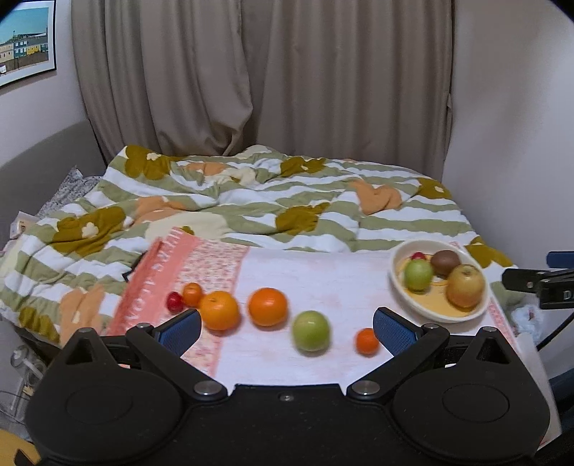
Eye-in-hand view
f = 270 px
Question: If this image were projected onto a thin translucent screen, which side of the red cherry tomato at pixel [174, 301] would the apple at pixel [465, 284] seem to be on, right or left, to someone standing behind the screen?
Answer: Left.

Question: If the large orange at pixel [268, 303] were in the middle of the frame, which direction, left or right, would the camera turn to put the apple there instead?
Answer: Right.

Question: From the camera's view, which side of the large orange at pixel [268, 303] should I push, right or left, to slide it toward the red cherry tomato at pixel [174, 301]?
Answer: Right.

